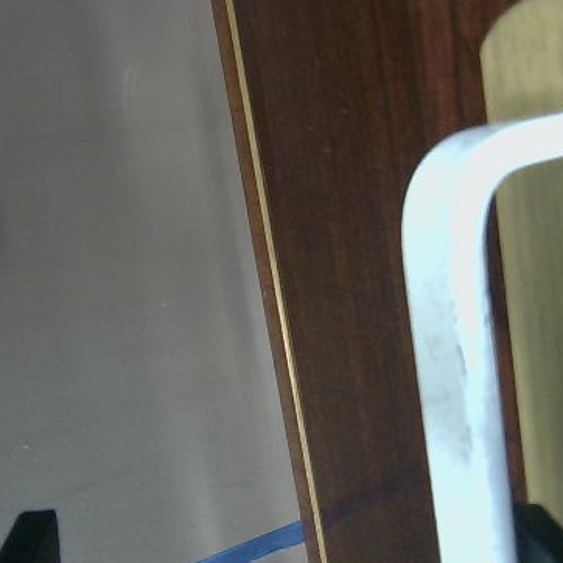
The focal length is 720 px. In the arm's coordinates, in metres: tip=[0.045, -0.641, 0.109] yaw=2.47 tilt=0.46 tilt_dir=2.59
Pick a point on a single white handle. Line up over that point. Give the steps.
Single white handle: pixel (461, 356)
Going straight down, the gripper lands at: (119, 409)
Offset right in the picture ≈ 0.017 m
Offset up in the picture ≈ 0.041 m
Picture right, in the arm's axes = (cos(yaw), sin(yaw)) = (cos(2.47), sin(2.47)) = (-0.783, 0.622)
Picture up, in the arm's axes = (-sin(yaw), cos(yaw)) = (-0.622, -0.783)
Move = offset right * picture right + offset up * picture up = 0.017 * (-0.783, 0.622) + 0.041 * (-0.622, -0.783) = (-0.039, -0.022) m
Goal = tip + move = (0.045, -0.641) + (-0.039, -0.022) = (0.006, -0.663) m
Distance to move = sqrt((-0.039)^2 + (-0.022)^2) = 0.045 m
Already lined up (within 0.02 m)? 0.045 >= 0.02, so no
